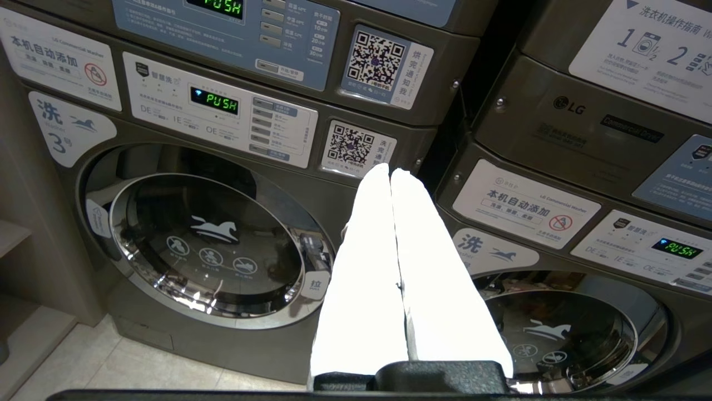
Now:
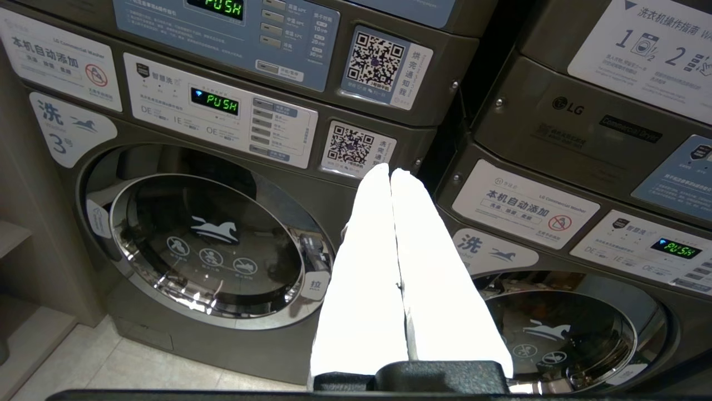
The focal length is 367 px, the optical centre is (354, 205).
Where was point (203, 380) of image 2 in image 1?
[203, 379]
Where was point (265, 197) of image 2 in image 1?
[265, 196]
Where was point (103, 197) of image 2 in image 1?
[103, 197]
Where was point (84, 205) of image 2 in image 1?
[84, 204]
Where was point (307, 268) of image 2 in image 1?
[307, 268]
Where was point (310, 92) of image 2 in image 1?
[310, 92]
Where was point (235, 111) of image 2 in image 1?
[234, 111]
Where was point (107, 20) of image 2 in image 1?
[106, 19]
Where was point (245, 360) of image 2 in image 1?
[245, 359]
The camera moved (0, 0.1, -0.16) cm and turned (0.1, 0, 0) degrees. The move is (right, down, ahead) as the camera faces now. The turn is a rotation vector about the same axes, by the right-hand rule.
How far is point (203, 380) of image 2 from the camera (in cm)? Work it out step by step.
Match in image 1: (203, 379)
Lens distortion: small
Without the rotation = (203, 379) rotated by (-0.1, 0, 0) degrees = (203, 380)
Disparity in x = 203 − 203 = 0 px, too small to triangulate
Depth by eye ≈ 113.1 cm
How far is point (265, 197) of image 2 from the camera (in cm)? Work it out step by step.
Match in image 1: (265, 196)
Lens distortion: small
Without the rotation = (265, 196) rotated by (-0.1, 0, 0) degrees = (265, 197)
Disparity in x = 265 − 265 = 0 px, too small to triangulate
Depth by eye ≈ 65.9 cm
